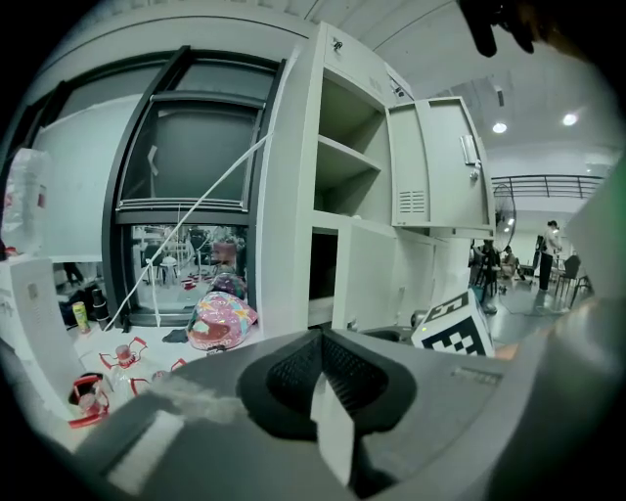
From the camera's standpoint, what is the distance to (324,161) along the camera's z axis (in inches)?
15.95

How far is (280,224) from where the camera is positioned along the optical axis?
31.9 cm

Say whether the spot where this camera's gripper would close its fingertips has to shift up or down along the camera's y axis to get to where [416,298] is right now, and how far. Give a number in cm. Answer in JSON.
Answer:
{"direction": "down", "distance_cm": 10.7}

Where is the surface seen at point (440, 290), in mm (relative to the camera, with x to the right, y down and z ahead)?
(644, 180, 640)

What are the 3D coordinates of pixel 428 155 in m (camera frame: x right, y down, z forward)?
(0.297, -0.272, 0.297)

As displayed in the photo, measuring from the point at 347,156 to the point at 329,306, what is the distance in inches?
16.84

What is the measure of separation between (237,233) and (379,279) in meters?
1.059

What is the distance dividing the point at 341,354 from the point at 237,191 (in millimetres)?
1018

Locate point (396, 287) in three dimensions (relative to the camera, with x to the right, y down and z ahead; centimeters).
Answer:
(23.2, 9.2, 40.5)

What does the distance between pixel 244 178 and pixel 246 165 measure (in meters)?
0.082

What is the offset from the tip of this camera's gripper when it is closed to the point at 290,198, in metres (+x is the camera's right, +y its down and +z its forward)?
(-0.061, -0.164, 0.158)

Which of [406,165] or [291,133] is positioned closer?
[291,133]

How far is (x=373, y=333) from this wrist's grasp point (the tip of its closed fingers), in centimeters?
15.0

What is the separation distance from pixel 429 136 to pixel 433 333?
48.5 cm

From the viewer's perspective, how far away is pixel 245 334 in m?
0.630

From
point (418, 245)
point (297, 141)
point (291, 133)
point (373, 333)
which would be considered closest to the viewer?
point (373, 333)

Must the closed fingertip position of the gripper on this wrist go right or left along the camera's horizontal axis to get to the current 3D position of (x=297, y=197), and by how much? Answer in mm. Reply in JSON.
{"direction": "left", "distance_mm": 42}

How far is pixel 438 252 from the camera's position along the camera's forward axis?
56.4cm

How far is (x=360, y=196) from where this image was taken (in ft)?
1.636

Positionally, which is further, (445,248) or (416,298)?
(445,248)

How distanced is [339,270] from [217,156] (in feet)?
3.511

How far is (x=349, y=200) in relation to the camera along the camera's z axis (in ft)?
1.803

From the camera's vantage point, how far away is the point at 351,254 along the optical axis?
29.9 cm

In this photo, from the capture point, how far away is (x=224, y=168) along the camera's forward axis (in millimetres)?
777

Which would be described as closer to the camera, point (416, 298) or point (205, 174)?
point (416, 298)

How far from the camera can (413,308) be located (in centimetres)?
48.4

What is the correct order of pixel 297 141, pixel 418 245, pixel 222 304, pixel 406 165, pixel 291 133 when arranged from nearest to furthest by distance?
1. pixel 297 141
2. pixel 291 133
3. pixel 406 165
4. pixel 418 245
5. pixel 222 304
